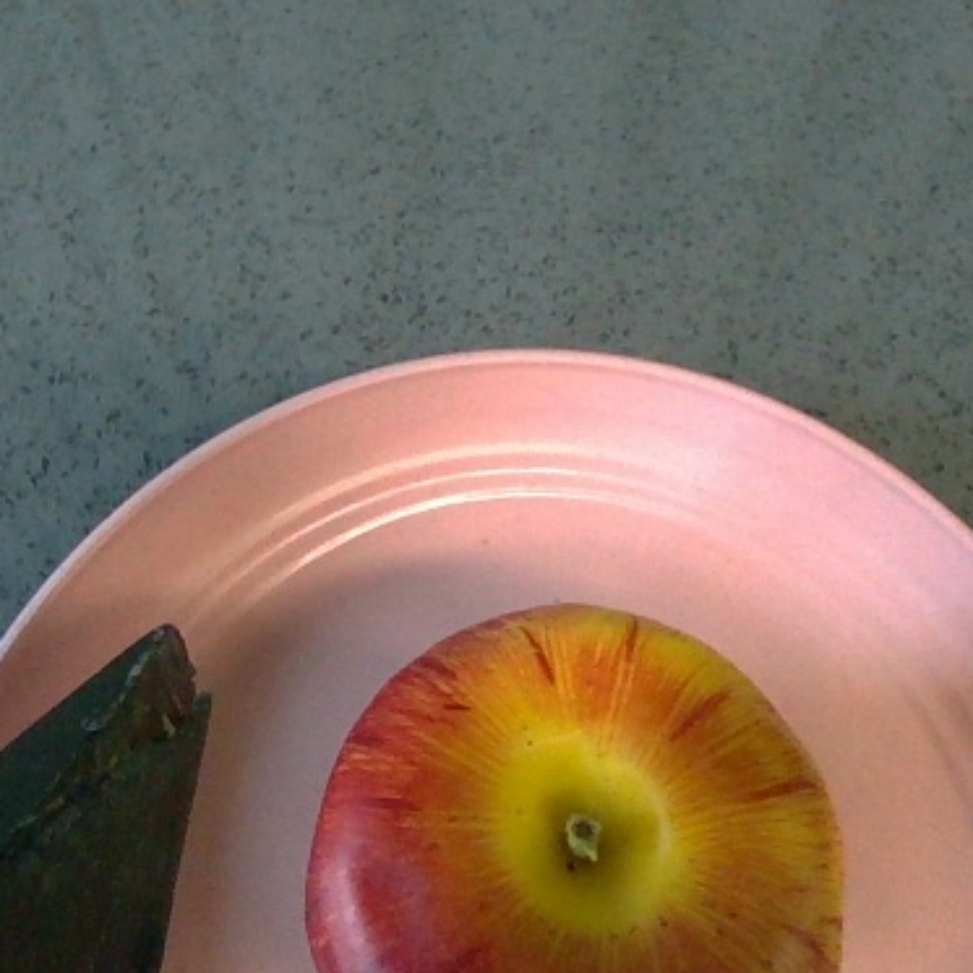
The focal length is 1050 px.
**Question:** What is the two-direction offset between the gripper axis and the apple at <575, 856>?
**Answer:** left by 0.2cm; down by 3.4cm

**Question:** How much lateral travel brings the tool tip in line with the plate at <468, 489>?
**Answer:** left by 1.9cm

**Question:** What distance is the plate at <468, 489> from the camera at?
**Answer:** 21.3cm

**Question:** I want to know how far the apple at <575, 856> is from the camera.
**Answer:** 12.0cm

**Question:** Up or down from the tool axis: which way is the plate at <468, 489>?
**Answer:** down

